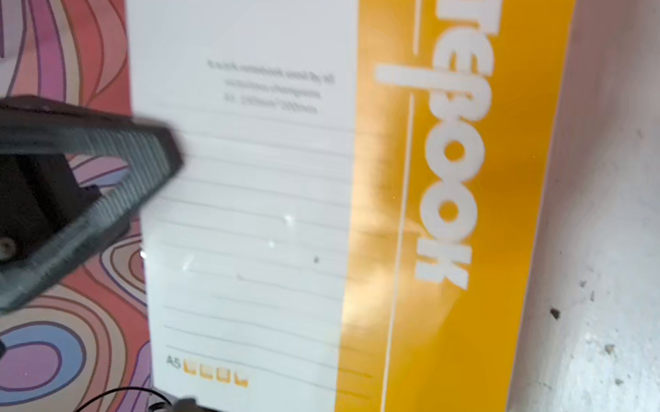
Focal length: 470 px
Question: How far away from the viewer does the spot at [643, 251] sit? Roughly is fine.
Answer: Around 13 centimeters.

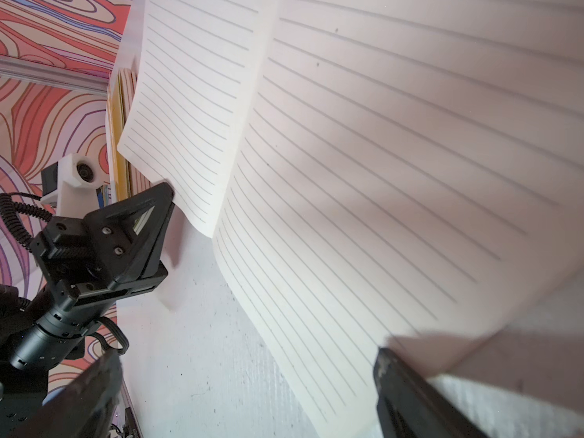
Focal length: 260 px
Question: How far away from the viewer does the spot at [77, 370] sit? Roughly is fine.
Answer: Around 63 centimeters.

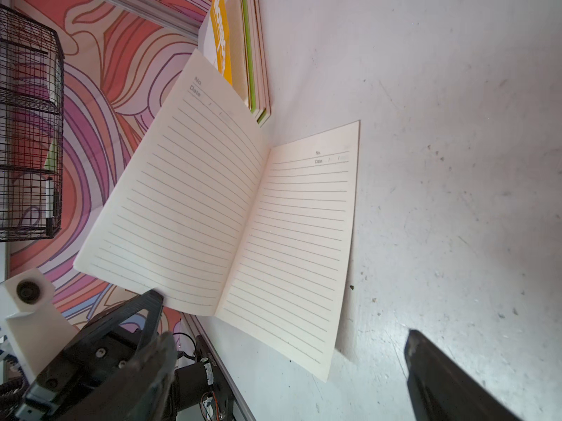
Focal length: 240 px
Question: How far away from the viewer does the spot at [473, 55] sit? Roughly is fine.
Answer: Around 13 centimeters.

